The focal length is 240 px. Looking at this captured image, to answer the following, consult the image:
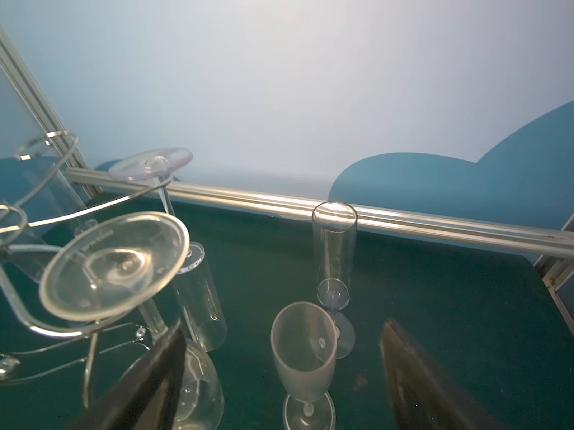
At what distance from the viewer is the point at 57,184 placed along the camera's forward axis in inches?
27.53

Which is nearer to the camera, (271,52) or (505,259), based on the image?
(271,52)

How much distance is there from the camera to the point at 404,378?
0.274 ft

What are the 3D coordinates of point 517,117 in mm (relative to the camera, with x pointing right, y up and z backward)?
(337, 134, -358)

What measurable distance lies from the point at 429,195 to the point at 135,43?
632 mm

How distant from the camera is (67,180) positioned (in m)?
0.712

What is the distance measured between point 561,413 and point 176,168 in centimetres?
52.4

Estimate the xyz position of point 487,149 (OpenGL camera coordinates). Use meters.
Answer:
(0.323, 0.099, -0.397)

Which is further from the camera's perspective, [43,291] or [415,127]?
[415,127]

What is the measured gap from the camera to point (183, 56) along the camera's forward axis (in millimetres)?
431

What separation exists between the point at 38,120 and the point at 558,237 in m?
1.176

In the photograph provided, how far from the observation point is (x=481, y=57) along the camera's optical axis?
0.325 meters

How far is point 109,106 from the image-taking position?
1.838ft

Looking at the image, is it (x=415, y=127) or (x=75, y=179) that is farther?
(x=75, y=179)

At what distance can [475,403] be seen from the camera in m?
0.065

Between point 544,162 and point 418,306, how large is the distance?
286 millimetres

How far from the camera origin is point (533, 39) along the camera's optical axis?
301 millimetres

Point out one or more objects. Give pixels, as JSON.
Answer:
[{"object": "frosted glass", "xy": [304, 349]}]
